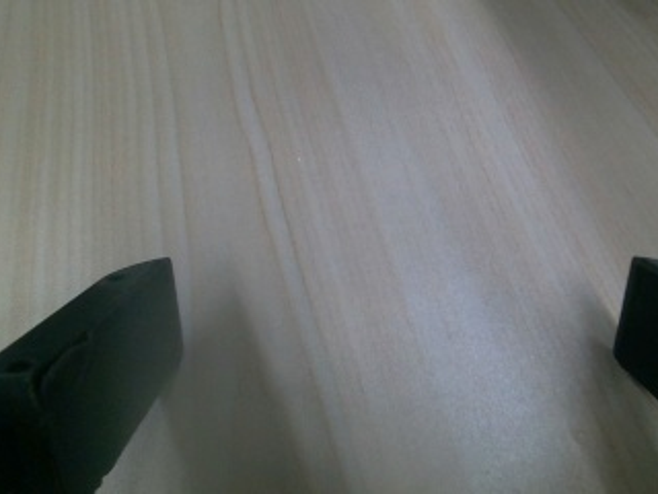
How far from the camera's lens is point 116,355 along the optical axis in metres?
0.07

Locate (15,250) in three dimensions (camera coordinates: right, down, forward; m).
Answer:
(-0.076, 0.001, 0.113)

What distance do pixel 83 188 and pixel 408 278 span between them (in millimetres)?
87

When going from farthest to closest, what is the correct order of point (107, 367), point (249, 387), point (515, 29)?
point (515, 29)
point (249, 387)
point (107, 367)

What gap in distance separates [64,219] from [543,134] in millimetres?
128

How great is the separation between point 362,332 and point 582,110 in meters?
0.09

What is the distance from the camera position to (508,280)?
10.1 cm

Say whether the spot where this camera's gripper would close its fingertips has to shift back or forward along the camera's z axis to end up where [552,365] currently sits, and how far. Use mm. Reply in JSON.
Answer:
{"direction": "back", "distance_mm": 19}

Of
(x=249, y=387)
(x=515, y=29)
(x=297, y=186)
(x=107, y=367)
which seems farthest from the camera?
(x=515, y=29)

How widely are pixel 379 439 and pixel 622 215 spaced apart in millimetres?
81

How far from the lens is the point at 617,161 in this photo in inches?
4.50

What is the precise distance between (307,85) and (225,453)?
100 millimetres

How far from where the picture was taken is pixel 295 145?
0.12 meters

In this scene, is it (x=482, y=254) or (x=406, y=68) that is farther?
(x=406, y=68)

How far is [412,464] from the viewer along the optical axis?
0.09 metres

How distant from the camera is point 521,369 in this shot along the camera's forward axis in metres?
0.09

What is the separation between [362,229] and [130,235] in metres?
0.06

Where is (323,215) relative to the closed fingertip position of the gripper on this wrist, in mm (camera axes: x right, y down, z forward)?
(-17, -14, 1)

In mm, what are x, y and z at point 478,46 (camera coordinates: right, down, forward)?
(47, -63, 137)

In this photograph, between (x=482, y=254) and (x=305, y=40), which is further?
(x=305, y=40)

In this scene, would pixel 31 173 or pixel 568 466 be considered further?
pixel 31 173

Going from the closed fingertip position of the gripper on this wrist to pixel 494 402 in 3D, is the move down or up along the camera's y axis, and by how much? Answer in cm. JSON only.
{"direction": "down", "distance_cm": 2.6}

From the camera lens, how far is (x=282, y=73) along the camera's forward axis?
0.445 feet

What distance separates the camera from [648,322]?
7.2cm

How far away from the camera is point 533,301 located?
0.324 feet

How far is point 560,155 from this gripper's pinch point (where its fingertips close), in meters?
0.06

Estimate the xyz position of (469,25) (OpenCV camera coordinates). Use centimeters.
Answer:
(4.6, -7.2, 14.1)
